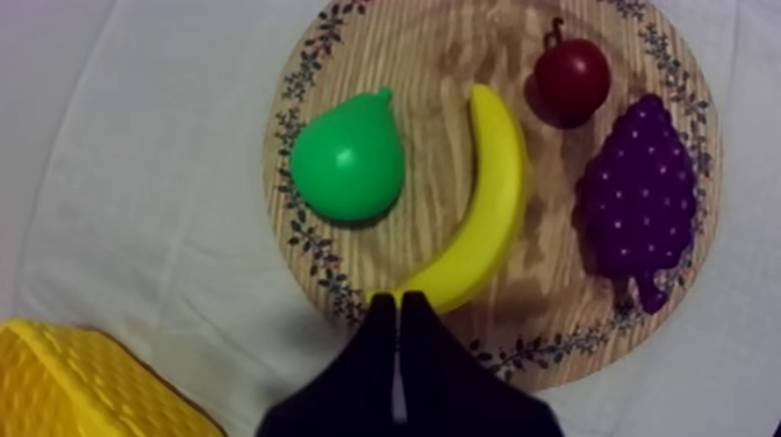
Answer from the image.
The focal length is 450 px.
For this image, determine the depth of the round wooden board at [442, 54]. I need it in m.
The depth is 0.303 metres.
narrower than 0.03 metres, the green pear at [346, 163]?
No
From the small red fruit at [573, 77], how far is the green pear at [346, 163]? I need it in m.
About 0.144 metres apart.
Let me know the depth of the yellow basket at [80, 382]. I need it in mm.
Approximately 229 millimetres.
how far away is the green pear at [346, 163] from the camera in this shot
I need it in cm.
Estimated at 24.6 centimetres.
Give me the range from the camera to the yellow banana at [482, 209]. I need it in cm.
About 26.0 centimetres from the camera.
